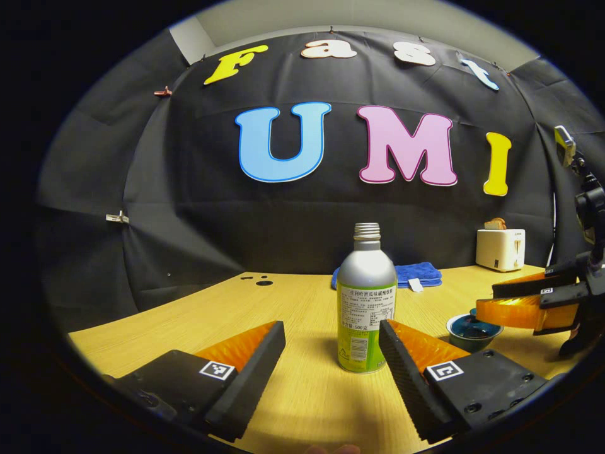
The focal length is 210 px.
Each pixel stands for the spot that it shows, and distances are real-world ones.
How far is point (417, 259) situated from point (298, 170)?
0.481m

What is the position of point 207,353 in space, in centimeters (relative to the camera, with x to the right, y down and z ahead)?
(-5.6, 7.7, 8.1)

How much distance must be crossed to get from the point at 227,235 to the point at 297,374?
54.2 centimetres

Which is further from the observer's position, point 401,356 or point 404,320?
point 404,320

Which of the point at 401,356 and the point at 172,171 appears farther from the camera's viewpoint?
the point at 172,171

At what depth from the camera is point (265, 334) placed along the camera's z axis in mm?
115

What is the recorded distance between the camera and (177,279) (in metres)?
0.672

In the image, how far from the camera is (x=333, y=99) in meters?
0.531

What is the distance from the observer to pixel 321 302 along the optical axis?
16.53 inches

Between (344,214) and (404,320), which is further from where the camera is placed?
(344,214)

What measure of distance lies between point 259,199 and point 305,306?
1.240 ft

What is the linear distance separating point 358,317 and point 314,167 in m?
0.490

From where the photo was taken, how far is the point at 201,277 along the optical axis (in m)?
0.669

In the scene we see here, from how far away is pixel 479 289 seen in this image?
32.5cm

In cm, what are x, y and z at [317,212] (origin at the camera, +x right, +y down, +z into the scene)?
(4.3, -4.9, 58.4)

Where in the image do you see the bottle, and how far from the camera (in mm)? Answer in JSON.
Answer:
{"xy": [366, 296], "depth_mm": 173}

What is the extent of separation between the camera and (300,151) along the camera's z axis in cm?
56.4

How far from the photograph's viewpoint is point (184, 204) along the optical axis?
64.9 cm
